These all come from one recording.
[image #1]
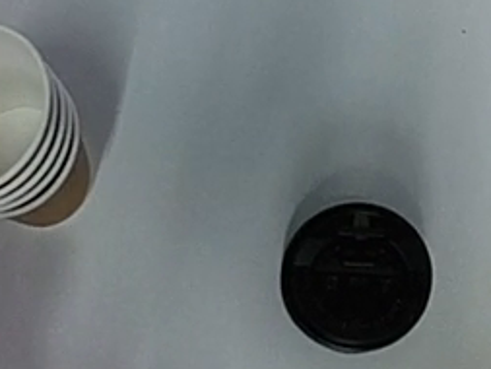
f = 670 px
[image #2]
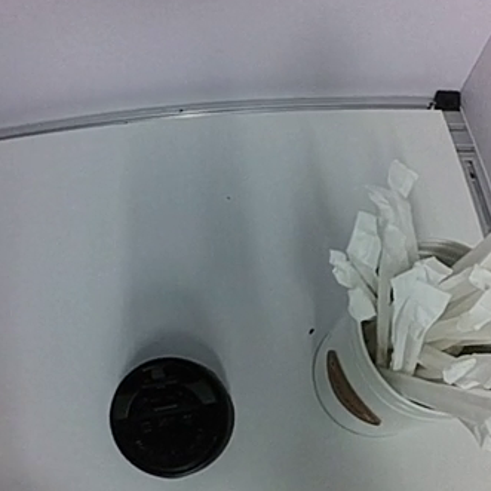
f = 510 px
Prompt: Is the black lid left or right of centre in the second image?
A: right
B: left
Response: B: left

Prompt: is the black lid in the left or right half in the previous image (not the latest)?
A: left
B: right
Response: B: right

